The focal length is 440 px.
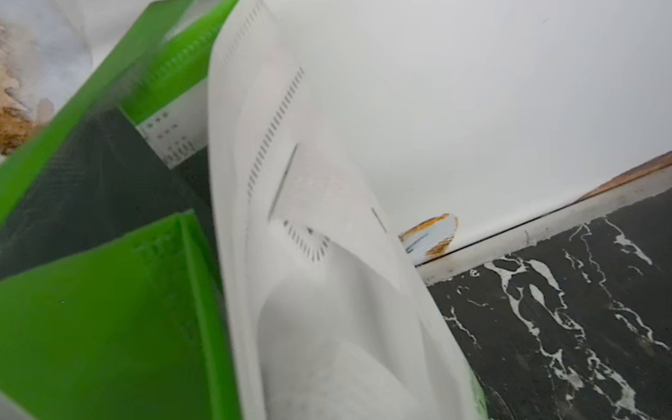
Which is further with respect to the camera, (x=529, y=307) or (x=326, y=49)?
(x=529, y=307)

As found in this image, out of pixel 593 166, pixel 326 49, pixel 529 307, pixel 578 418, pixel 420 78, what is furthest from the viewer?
pixel 593 166

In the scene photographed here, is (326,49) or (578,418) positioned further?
(578,418)

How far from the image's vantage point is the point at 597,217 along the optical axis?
0.380m

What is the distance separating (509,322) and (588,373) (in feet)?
0.161

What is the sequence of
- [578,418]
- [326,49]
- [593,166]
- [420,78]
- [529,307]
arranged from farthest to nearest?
[593,166], [529,307], [578,418], [420,78], [326,49]

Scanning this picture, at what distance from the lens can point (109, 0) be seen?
0.530 ft

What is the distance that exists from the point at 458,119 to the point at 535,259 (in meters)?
0.134

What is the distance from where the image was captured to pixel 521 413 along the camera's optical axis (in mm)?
304

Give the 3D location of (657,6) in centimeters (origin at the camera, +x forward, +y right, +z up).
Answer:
(28.4, 18.8, 11.5)

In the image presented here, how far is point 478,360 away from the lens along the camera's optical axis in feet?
1.065

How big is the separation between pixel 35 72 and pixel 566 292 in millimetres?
351

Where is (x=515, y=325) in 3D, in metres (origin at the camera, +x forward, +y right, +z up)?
(0.335, 0.118, -0.071)

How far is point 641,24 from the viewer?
289 millimetres

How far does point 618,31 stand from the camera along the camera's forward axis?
28.5cm

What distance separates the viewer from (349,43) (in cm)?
21.8

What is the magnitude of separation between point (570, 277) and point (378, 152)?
0.172 metres

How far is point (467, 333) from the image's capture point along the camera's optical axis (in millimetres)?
335

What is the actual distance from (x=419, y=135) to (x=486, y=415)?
0.543ft

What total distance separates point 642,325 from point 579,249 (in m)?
0.058

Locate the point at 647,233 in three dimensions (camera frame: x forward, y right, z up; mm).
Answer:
(364, 222, -13)

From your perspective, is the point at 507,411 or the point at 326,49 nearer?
the point at 326,49

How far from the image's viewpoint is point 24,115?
7.10 inches
